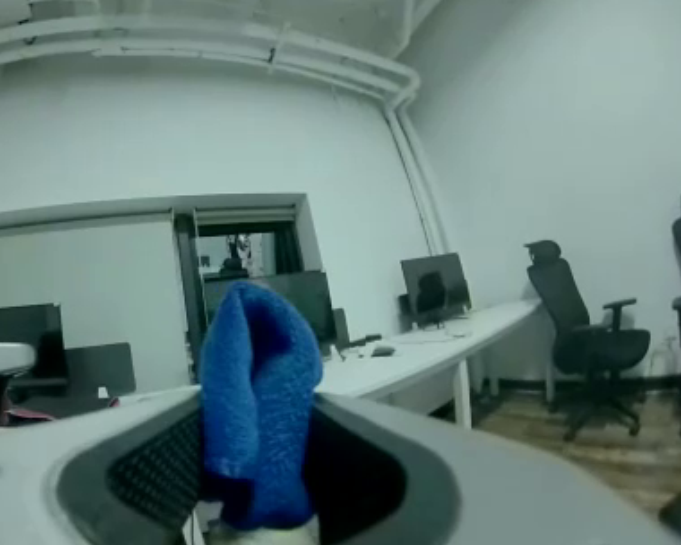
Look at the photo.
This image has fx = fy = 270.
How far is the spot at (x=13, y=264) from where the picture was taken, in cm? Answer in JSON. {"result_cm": 77.1}
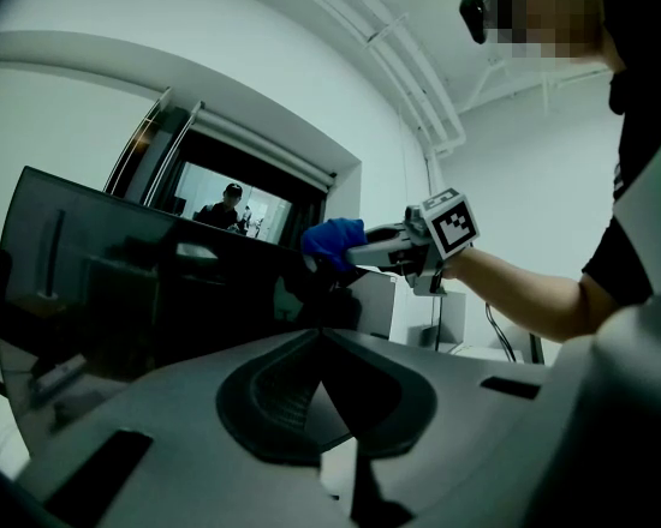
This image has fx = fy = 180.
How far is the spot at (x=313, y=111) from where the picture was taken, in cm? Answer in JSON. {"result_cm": 58.8}
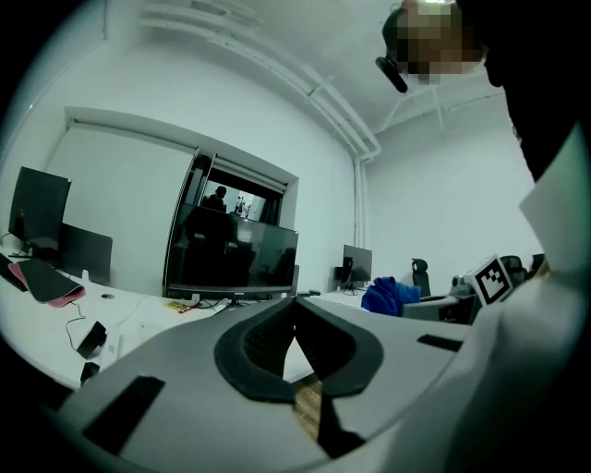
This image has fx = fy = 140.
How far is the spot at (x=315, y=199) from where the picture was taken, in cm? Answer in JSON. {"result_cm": 133.7}
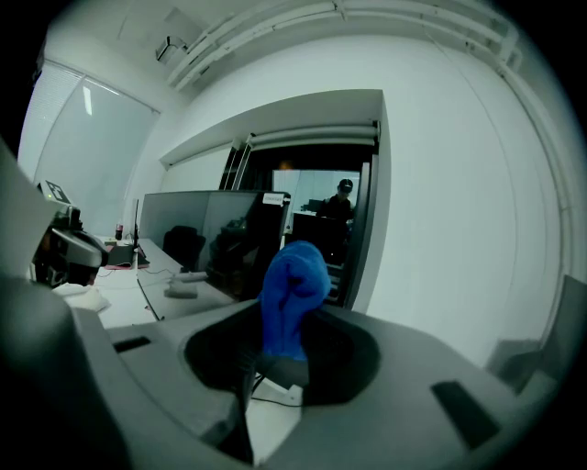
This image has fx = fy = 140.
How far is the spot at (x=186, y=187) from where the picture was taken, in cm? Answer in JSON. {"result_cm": 98.6}
